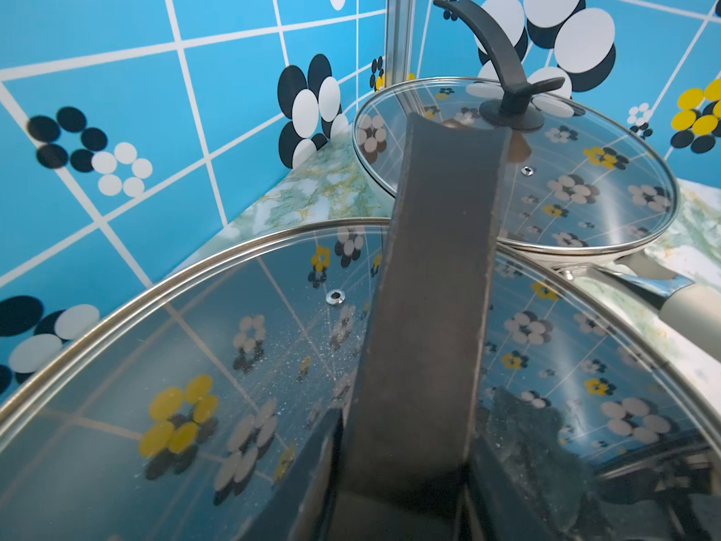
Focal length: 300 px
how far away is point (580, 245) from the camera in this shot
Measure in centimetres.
17.2 centimetres
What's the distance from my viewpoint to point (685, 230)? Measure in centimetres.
34.9 centimetres
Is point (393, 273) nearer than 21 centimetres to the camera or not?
yes
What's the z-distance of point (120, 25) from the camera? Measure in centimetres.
21.9 centimetres
